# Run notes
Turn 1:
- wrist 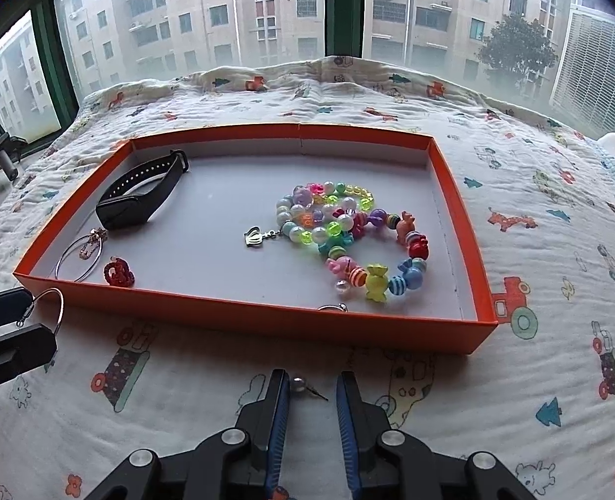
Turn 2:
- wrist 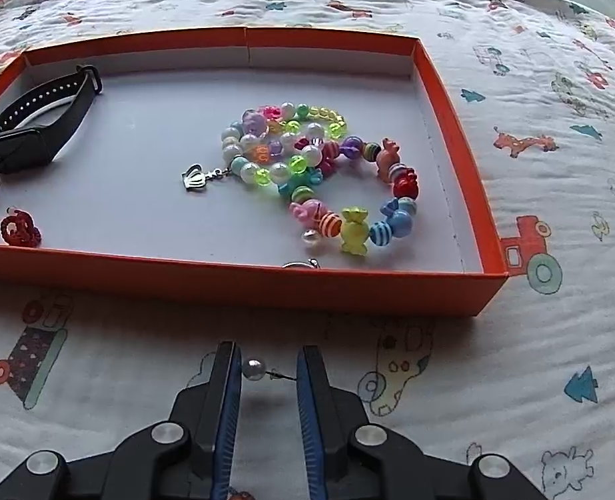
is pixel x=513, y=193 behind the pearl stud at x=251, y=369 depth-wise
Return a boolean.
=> True
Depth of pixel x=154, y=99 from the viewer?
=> 23.5 centimeters.
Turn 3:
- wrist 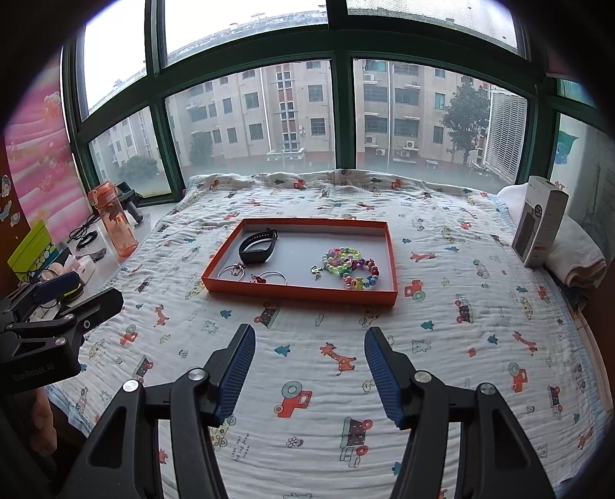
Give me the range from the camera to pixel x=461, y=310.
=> 29.4 centimeters.
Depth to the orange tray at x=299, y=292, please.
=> 32.9 centimeters.
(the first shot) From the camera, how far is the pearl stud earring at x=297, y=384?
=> 12.1 centimeters.
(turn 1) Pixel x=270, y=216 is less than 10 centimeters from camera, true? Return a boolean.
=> False
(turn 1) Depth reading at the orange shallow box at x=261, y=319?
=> 12.5 centimeters.
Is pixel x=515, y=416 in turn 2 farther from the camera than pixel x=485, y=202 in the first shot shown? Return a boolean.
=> False
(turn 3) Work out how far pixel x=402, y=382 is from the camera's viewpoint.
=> 6.9 centimeters.
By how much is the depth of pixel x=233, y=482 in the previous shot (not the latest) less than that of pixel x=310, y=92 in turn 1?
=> 26.0 centimeters.
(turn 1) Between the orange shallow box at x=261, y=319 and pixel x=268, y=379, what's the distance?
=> 2.8 centimeters.
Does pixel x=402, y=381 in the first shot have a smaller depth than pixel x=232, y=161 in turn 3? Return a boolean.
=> True
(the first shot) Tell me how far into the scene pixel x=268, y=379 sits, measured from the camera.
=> 12.5 centimeters.
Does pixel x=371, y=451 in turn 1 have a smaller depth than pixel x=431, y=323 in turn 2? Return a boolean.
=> True
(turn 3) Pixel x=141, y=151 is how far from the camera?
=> 68.4 centimeters.
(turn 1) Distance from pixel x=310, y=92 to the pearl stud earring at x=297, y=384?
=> 37.1 centimeters.
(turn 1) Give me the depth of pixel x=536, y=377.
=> 11.5 centimeters.
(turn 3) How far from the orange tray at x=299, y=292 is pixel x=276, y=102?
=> 55.5 centimeters.
